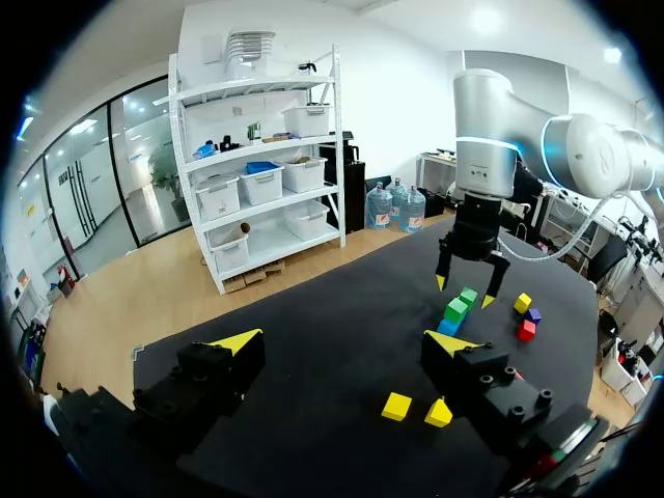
[request] Estimate depth: the surface at (x=237, y=103). Answer in meters.
[reply] about 1.26 m
[request] Estimate depth: the surface at (x=167, y=255). Answer in meters.
[reply] about 1.86 m
[request] Estimate depth: the surface at (x=316, y=340). Answer in meters.
[reply] about 0.35 m
[request] Estimate depth: the surface at (x=276, y=178). Answer in meters.
[reply] about 1.35 m
[request] Estimate depth: the surface at (x=370, y=70). Answer in meters.
[reply] about 1.71 m
[request] Estimate depth: the surface at (x=311, y=336). Answer in meters.
[reply] about 0.36 m
[request] I'd like the distance from the camera to the surface at (x=359, y=177). Answer in meters.
[reply] about 1.86 m
